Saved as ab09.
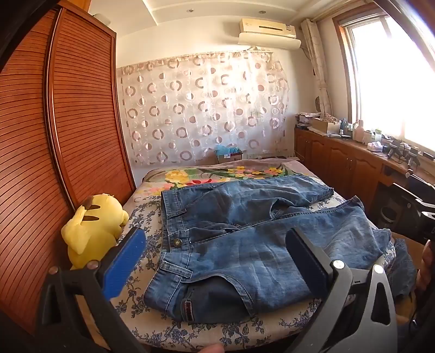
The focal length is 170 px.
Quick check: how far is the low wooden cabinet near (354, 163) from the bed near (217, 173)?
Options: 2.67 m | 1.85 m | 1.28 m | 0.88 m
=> 1.28 m
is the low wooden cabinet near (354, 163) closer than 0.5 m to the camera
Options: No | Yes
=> No
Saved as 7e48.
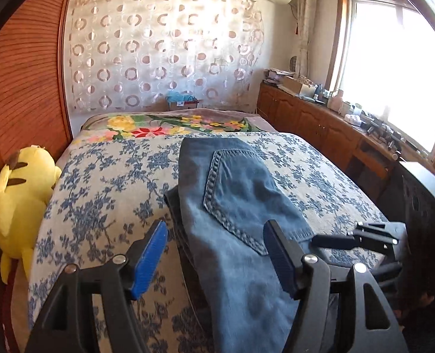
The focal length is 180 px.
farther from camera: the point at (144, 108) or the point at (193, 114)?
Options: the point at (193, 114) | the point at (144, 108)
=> the point at (144, 108)
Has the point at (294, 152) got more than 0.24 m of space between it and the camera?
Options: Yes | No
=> Yes
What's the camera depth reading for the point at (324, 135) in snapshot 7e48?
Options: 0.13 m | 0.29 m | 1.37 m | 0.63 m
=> 1.37 m
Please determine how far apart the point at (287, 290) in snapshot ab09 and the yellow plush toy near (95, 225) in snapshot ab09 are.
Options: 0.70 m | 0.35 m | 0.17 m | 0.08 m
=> 0.70 m
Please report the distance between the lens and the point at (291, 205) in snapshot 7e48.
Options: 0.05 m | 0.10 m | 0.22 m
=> 0.22 m
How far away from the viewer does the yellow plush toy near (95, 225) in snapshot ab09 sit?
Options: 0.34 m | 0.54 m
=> 0.54 m
